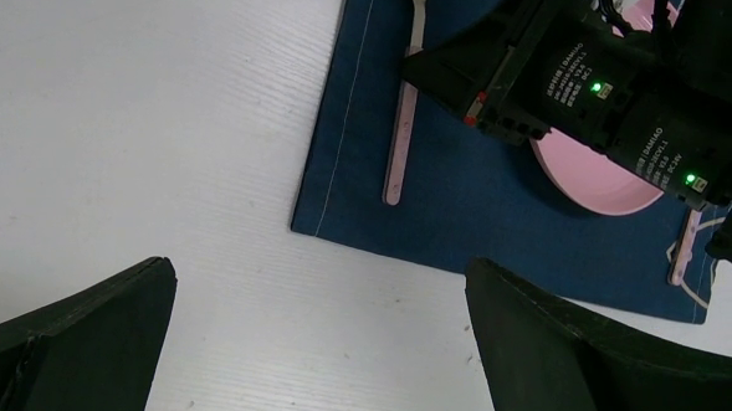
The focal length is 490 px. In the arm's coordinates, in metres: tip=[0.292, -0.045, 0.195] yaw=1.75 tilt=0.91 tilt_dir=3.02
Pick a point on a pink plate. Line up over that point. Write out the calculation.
Pink plate: at (589, 179)
Spot straight below the gripper: (229, 229)
Gap right in the picture: about 0.310 m
Gap up in the picture: about 0.036 m
Picture right, in the arm's axes = (cos(yaw), sin(yaw)) = (cos(1.75), sin(1.75)) = (-0.178, 0.984)
Picture up, in the arm's axes = (-sin(yaw), cos(yaw)) = (-0.984, -0.178)
Move = gap right * picture right + gap up * picture up = 0.310 * (-0.178, 0.984) + 0.036 * (-0.984, -0.178) = (-0.091, 0.299) m
New position = tip + move = (0.292, -0.045) + (-0.091, 0.299) = (0.201, 0.254) m
Length of the move = sqrt((-0.091)^2 + 0.299^2) = 0.313 m
Lined up to begin with (within 0.02 m)? 0.313 >= 0.02, so no
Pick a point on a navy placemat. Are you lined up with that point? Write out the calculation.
Navy placemat: at (479, 198)
Spot straight below the gripper: (229, 229)
Gap right in the picture: about 0.198 m
Gap up in the picture: about 0.020 m
Picture right, in the arm's axes = (cos(yaw), sin(yaw)) = (cos(1.75), sin(1.75)) = (-0.178, 0.984)
Picture up, in the arm's axes = (-sin(yaw), cos(yaw)) = (-0.984, -0.178)
Move = gap right * picture right + gap up * picture up = 0.198 * (-0.178, 0.984) + 0.020 * (-0.984, -0.178) = (-0.055, 0.191) m
New position = tip + move = (0.292, -0.045) + (-0.055, 0.191) = (0.237, 0.146) m
Length of the move = sqrt((-0.055)^2 + 0.191^2) = 0.199 m
Lined up (within 0.02 m)? 0.199 >= 0.02, so no
